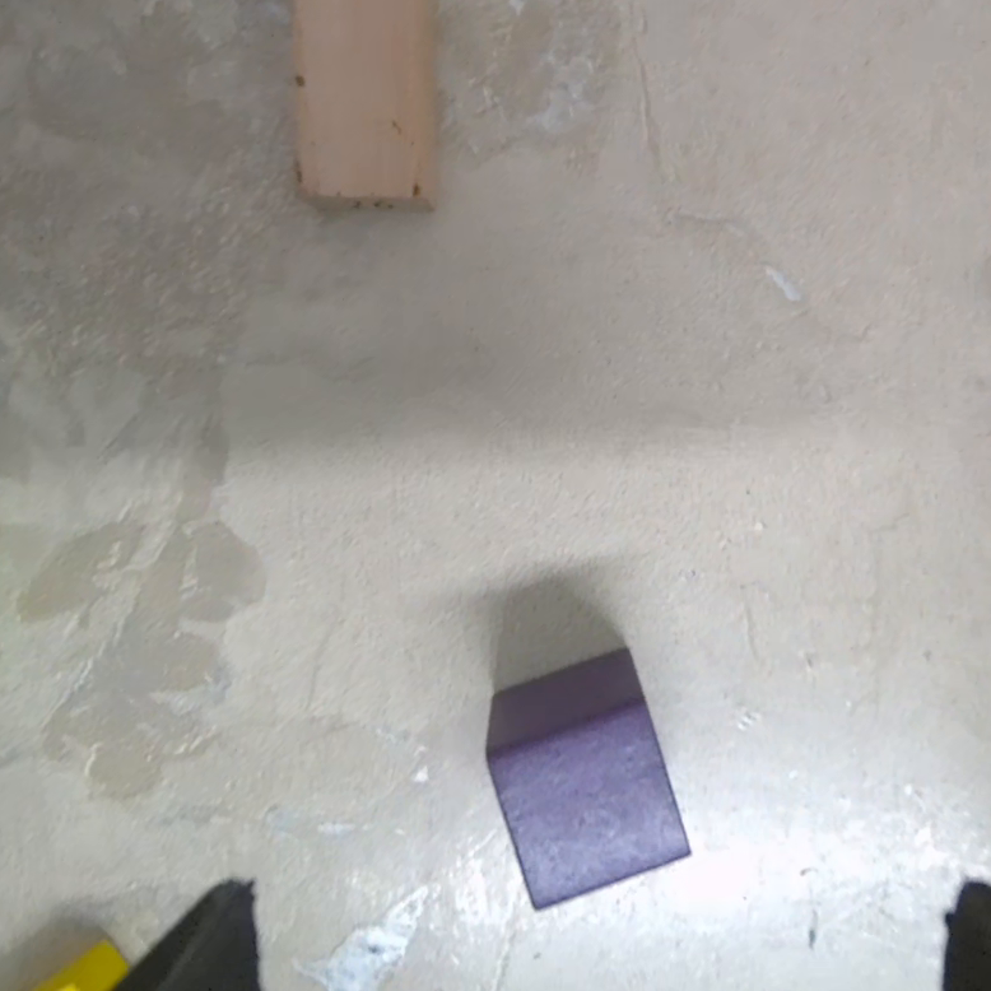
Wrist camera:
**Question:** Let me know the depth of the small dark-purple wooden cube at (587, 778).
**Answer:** Maybe 15.2 cm.

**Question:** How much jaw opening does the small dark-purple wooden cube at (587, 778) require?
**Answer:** About 3.0 cm across.

